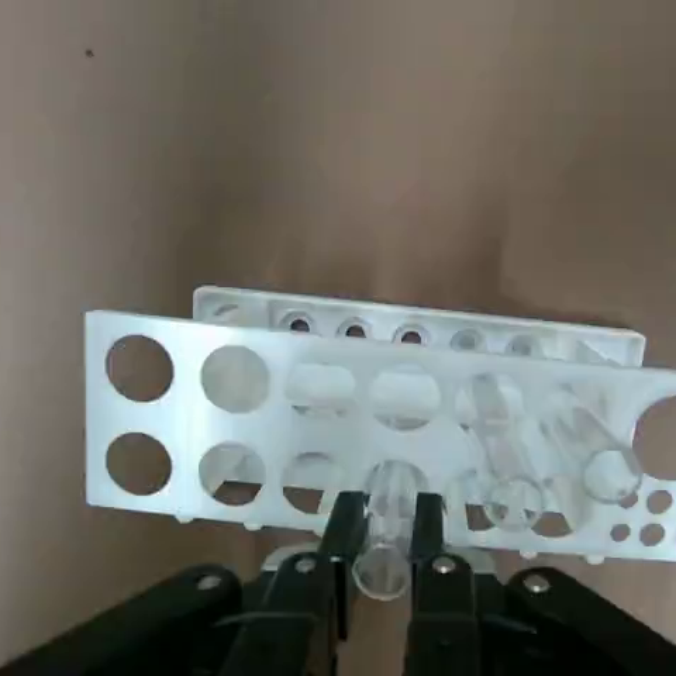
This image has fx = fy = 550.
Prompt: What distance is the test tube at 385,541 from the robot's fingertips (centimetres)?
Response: The test tube at 385,541 is located 2.5 cm from the end effector's fingertips.

